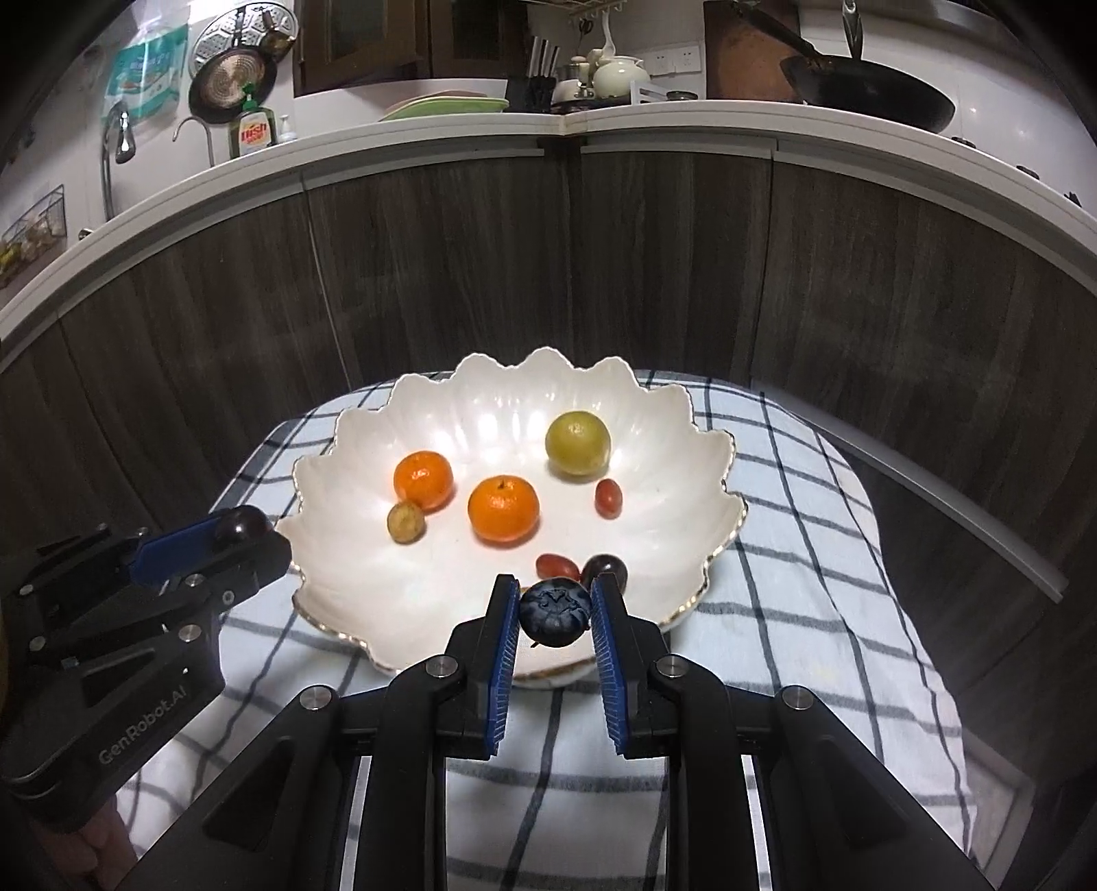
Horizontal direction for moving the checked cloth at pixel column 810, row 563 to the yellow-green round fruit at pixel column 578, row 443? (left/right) left
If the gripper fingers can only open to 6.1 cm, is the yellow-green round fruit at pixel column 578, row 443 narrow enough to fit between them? yes
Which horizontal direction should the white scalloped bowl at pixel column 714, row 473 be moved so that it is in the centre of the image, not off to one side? left
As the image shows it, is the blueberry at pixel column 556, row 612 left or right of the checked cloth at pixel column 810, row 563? left
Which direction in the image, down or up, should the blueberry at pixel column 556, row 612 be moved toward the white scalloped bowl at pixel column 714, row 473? up
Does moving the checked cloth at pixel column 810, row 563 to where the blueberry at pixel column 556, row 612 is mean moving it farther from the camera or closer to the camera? closer
